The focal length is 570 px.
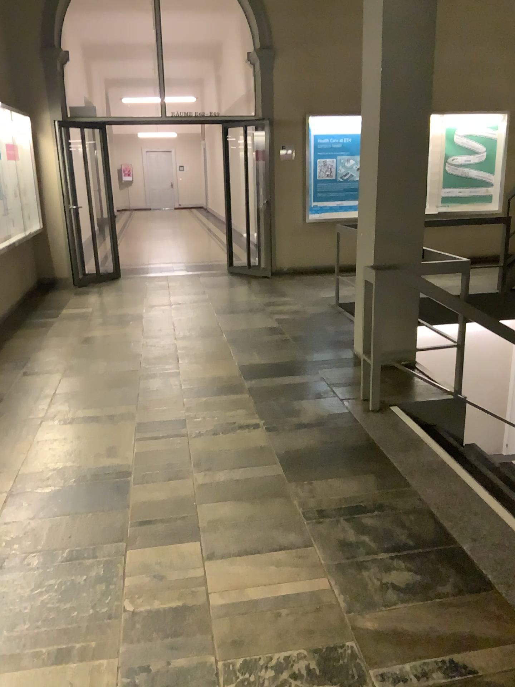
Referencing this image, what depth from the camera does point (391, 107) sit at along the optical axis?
3922 millimetres

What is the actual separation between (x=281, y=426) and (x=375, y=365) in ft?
3.01

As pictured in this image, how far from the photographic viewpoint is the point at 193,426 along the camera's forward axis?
3441 millimetres

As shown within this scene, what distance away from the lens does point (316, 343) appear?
194 inches

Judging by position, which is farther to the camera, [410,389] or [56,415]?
[410,389]

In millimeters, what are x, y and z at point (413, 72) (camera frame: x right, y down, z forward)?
(1063, -1786, 3877)

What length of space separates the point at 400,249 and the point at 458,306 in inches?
29.4

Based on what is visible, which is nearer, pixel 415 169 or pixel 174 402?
pixel 174 402

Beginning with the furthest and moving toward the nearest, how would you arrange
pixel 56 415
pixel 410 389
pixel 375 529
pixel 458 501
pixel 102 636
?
pixel 410 389 > pixel 56 415 > pixel 458 501 > pixel 375 529 > pixel 102 636

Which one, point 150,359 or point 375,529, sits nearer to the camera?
point 375,529

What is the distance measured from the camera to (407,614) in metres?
1.96

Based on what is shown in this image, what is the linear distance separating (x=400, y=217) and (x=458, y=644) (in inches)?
116

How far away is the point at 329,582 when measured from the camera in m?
2.12

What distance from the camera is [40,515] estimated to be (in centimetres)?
259

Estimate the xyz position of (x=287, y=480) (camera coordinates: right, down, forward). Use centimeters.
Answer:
(15, 72, 284)

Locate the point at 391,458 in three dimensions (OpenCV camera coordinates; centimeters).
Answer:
(71, 65, 301)

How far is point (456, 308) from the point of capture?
11.7 feet

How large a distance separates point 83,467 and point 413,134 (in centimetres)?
305

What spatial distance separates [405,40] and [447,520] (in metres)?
3.08

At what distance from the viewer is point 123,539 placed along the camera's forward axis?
2.41m

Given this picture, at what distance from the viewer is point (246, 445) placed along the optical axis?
3201 millimetres

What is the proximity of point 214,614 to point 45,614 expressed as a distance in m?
0.59

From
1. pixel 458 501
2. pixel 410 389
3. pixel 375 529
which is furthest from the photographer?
pixel 410 389
